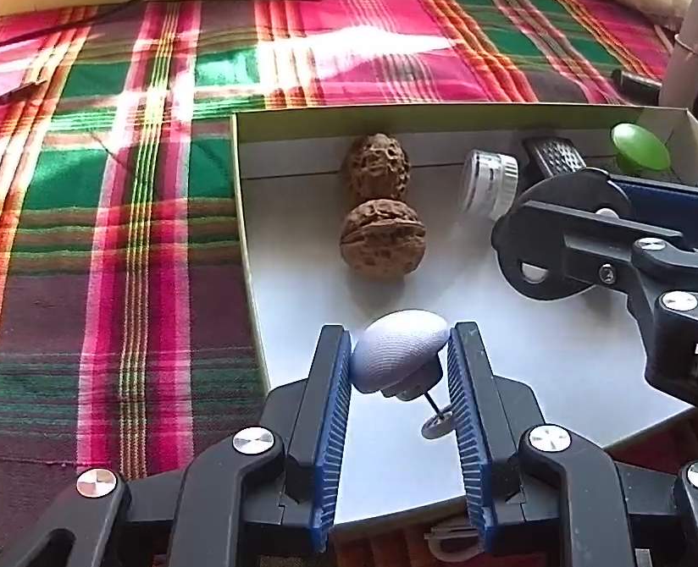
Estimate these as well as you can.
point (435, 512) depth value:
12 centimetres
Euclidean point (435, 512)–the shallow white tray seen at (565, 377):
8 centimetres
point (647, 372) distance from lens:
9 centimetres
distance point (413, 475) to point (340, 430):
6 centimetres
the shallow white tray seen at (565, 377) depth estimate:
17 centimetres
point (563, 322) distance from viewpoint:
19 centimetres
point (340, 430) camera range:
10 centimetres
